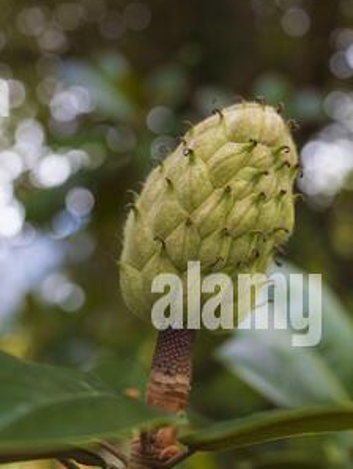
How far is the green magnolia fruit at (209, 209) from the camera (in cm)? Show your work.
Endpoints: (273, 108), (140, 317)
Real size ~ 6.6 cm
Size in the image = sqrt((273 - 140)**2 + (317 - 108)**2) = 248 px
Focal length ~ 1250 px
Depth = focal length * real size / size in the image = 1250 * 6.6 / 248 = 33.3 cm
